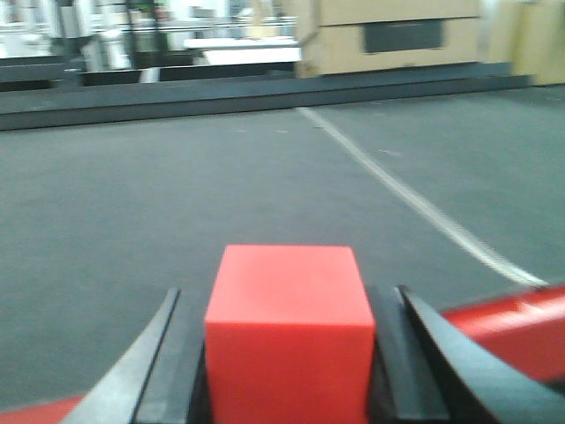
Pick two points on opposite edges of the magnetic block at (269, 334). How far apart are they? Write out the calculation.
Real size ≈ 3.4 cm
Endpoints: (206, 334), (374, 334)
Size in the image = 374 − 206 = 168 px
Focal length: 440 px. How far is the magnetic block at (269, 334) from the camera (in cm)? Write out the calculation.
Distance = focal length × real size ÷ size in the image = 440 × 3.4 ÷ 168 = 8.9 cm
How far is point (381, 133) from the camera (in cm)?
106.0
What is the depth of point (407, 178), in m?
0.793
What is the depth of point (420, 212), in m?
0.667
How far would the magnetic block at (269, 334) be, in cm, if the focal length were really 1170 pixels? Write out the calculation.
Distance = focal length × real size ÷ size in the image = 1170 × 3.4 ÷ 168 = 23.7 cm
